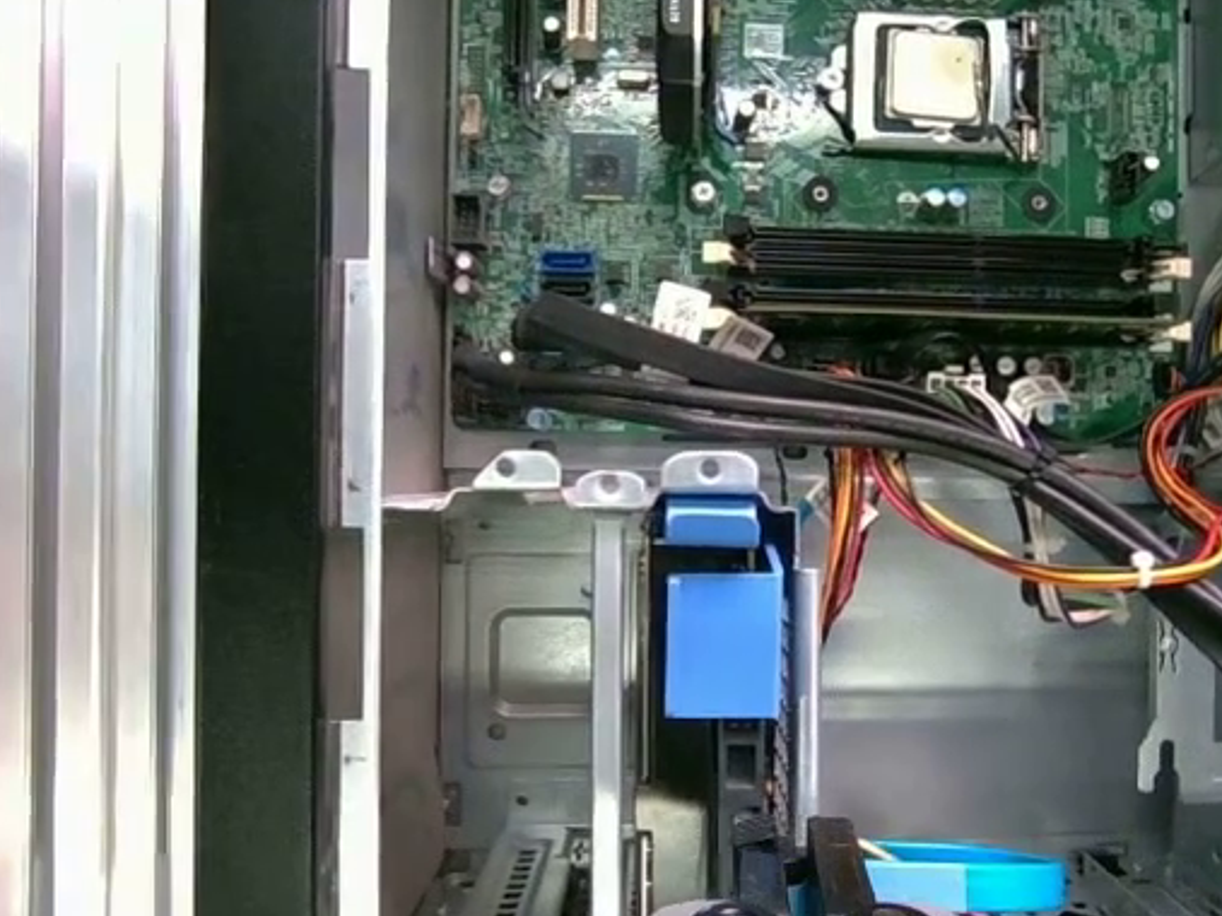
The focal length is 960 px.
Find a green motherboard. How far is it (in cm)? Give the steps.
Location: (562, 155)
Endpoints: (454, 119), (1179, 119)
Size in pixels = 1179 − 454 = 725 px
Real size ≈ 24.7 cm
Distance = focal length × real size / size in pixels = 960 × 24.7 / 725 = 32.7 cm
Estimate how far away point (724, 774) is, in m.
0.177
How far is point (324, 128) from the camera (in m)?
0.153
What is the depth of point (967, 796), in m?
0.336
